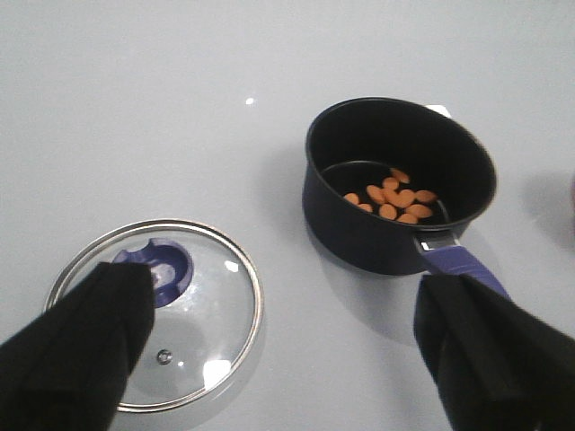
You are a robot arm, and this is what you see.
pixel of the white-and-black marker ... Not in this picture
pot pixel ... (359, 233)
